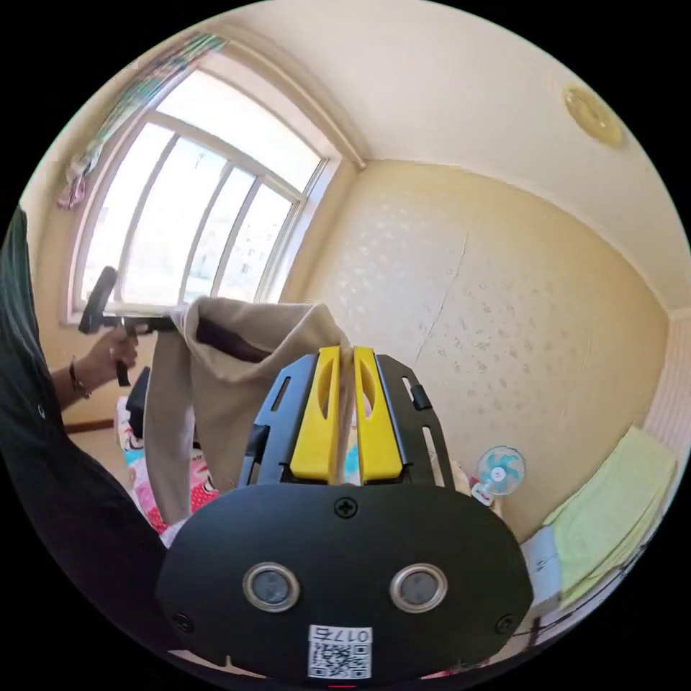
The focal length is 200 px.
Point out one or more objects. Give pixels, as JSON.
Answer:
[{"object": "small fan", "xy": [500, 471]}, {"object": "white long sleeve", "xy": [216, 381]}, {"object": "green towel", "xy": [612, 504]}, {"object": "window", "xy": [194, 230]}]

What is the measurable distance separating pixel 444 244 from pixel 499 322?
0.79 metres

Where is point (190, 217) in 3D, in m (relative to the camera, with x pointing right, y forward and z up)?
(-1.245, 1.095, 1.085)

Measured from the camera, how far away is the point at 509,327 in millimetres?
1240

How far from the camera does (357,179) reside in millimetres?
1822

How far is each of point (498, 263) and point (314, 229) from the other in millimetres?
1818

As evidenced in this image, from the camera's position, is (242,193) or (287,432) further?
(242,193)

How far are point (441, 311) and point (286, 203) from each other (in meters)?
1.93

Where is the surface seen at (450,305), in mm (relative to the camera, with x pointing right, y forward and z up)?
(849, 1485, 385)

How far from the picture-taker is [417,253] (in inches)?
62.37

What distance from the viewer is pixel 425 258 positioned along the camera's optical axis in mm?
1551

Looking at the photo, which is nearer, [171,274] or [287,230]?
[171,274]

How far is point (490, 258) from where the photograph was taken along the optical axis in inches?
49.79

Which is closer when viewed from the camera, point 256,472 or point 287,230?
point 256,472

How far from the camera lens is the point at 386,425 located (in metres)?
0.07

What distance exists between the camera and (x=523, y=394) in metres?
1.19

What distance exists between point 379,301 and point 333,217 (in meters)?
1.17

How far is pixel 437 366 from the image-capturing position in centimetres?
157.9
